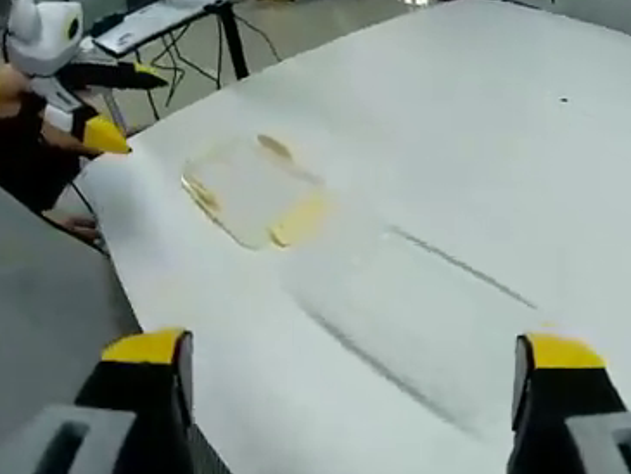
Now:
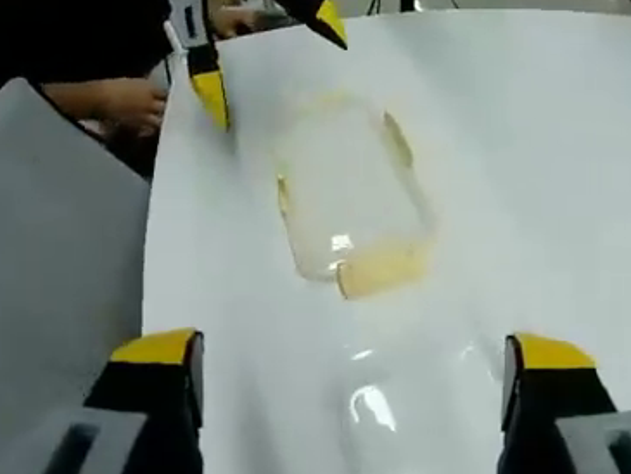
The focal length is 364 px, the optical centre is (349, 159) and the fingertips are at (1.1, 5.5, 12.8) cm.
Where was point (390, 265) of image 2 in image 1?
[305, 215]
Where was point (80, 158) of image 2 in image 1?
[48, 242]
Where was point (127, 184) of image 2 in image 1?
[89, 257]
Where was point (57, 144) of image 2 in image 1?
[27, 233]
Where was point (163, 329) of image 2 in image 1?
[152, 330]
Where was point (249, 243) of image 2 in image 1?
[200, 248]
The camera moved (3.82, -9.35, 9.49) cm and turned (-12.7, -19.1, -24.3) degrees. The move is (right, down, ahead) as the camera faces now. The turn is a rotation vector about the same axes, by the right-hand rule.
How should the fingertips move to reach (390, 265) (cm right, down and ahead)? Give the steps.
In image 1: (305, 215)
Lens distortion: small
Without the rotation = (305, 215) rotated by (12.7, 19.1, 24.3) degrees = (422, 138)
Shift in y = 138 - 265 = -127 px
Pixels from centre = 138 - 159 = -21 px
Depth = (focal length × move down - pixels from centre × move ahead) / shift = (364 × (-9.35) - (-21) × 9.49) / (-127) = (-3403.4 - (-199.29)) / (-127) = -3204.11 / (-127) = 25.2 cm
Right of the camera ≈ 2.9 cm
Down from the camera ≈ 7.5 cm
From the fingertips = (right, down, depth) - fingertips = (2.9, 7.5, 25.2) - (1.1, 5.5, 12.8) = (1.8, 2.0, 12.4) cm
Between the fingers? no
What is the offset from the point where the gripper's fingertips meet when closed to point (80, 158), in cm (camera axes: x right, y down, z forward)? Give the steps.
In image 1: (48, 242)
Lens distortion: too large to triangulate
Estimated depth ≈ 24.3 cm
Right of the camera ≈ -22.5 cm
Down from the camera ≈ -0.1 cm
From the fingertips = (right, down, depth) - fingertips = (-22.5, -0.1, 24.3) - (1.1, 5.5, 12.8) = (-23.6, -5.6, 11.5) cm
Between the fingers? no
